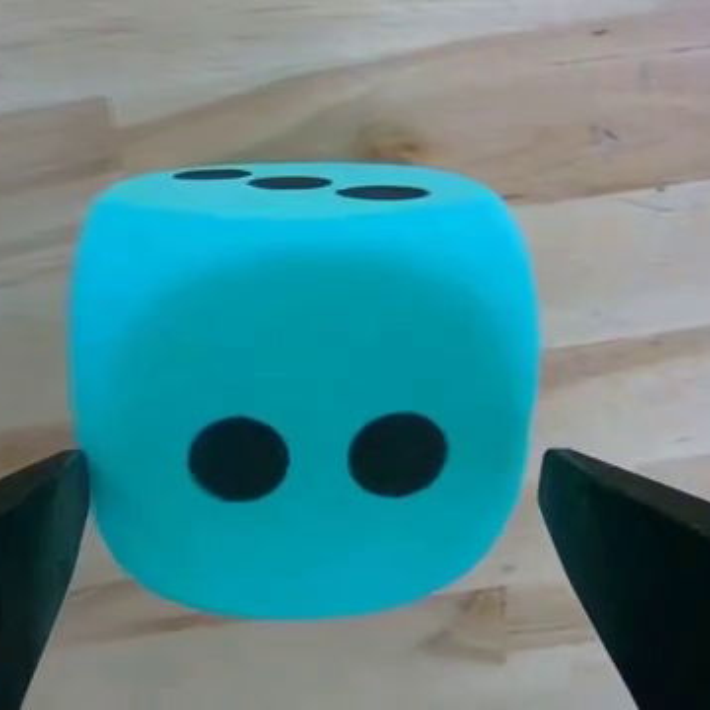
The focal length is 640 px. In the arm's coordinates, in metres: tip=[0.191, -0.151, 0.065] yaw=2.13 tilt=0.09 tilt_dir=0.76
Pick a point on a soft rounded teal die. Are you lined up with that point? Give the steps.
Soft rounded teal die: pixel (302, 385)
Spot straight below the gripper: (319, 471)
Offset right in the picture ~ -0.003 m
Offset up in the picture ~ 0.021 m
Picture right, in the arm's axes = (cos(yaw), sin(yaw)) = (cos(2.13), sin(2.13)) = (-0.531, 0.848)
Picture up, in the arm's axes = (-sin(yaw), cos(yaw)) = (-0.848, -0.531)
Move = offset right * picture right + offset up * picture up = -0.003 * (-0.531, 0.848) + 0.021 * (-0.848, -0.531) = (-0.016, -0.014) m
Goal = tip + move = (0.191, -0.151) + (-0.016, -0.014) = (0.175, -0.165) m
Length of the move = sqrt((-0.016)**2 + (-0.014)**2) = 0.021 m
Lined up (within 0.02 m)? 0.021 >= 0.02, so no
